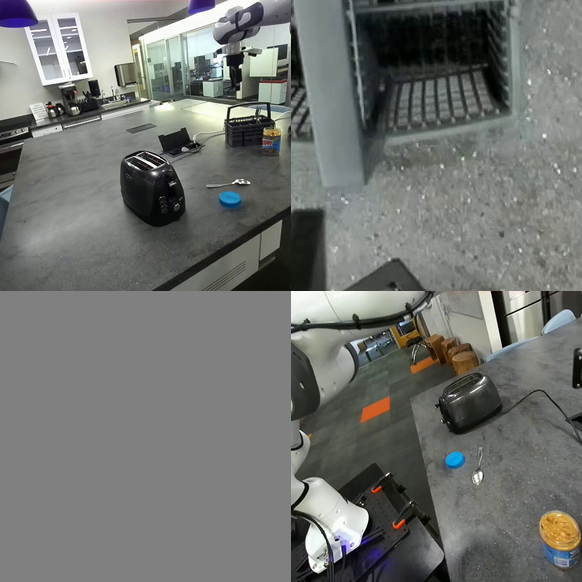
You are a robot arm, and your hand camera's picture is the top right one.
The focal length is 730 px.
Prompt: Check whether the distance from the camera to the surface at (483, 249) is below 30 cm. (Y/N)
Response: N

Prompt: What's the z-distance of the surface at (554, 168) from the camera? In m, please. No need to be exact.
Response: 0.48 m

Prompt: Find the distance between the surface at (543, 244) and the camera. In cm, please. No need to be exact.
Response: 50 cm

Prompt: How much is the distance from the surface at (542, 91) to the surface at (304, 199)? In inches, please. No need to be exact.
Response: 7 in

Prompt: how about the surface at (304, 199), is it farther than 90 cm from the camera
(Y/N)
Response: N

